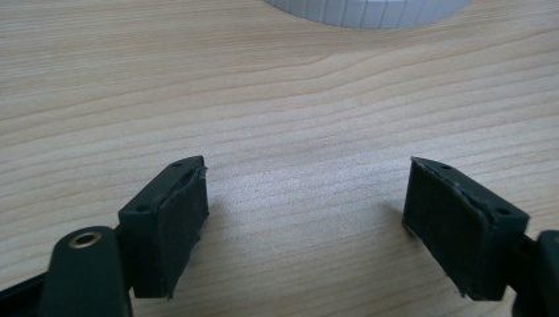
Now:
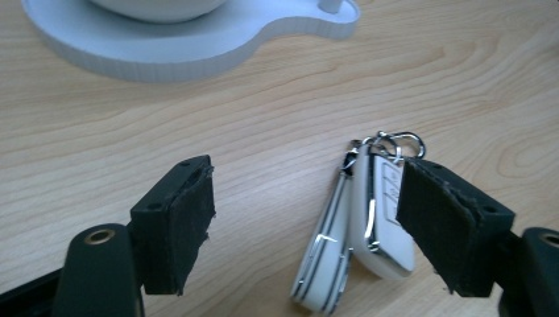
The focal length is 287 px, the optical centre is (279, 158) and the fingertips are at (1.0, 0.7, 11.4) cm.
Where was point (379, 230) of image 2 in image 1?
out of view
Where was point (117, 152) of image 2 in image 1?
[324, 102]
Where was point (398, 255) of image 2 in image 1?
out of view
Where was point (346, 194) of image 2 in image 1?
out of view
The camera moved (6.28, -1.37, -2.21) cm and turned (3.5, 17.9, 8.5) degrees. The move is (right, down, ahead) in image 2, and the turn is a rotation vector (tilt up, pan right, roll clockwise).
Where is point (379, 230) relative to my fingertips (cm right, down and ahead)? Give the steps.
In image 1: out of view, so can't triangulate
Depth by eye: about 12.2 cm
Right of the camera = (x - centre x) * depth / focal length = (379 - 279) * 12.2 / 287 = 4.3 cm
Down from the camera = (y - centre y) * depth / focal length = (230 - 158) * 12.2 / 287 = 3.1 cm
From the fingertips = (right, down, depth) - fingertips = (4.3, 3.1, 12.2) - (1.0, 0.7, 11.4) = (3.3, 2.4, 0.8) cm
If I closed now, would that point be between the fingertips? no
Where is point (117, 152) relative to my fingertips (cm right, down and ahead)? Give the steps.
In image 1: (324, 102)
Lens distortion: small
Corrected for the turn = (324, 102) rotated by (-3.5, -17.9, -8.5) degrees = (226, 121)
Shift in x = 226 - 117 = 109 px
Pixels from centre = 226 - 279 = -53 px
Depth = (focal length * move right - pixels from centre * move ahead) / shift = (287 * 6.28 - (-53) * (-2.21)) / 109 = (1802.36 - 117.13) / 109 = 1685.23 / 109 = 15.5 cm
Right of the camera = (x - centre x) * depth / focal length = (117 - 279) * 15.5 / 287 = -8.7 cm
Down from the camera = (y - centre y) * depth / focal length = (152 - 158) * 15.5 / 287 = -0.3 cm
From the fingertips = (right, down, depth) - fingertips = (-8.7, -0.3, 15.5) - (1.0, 0.7, 11.4) = (-9.7, -1.0, 4.1) cm
If I closed now, would that point be between the fingertips? no
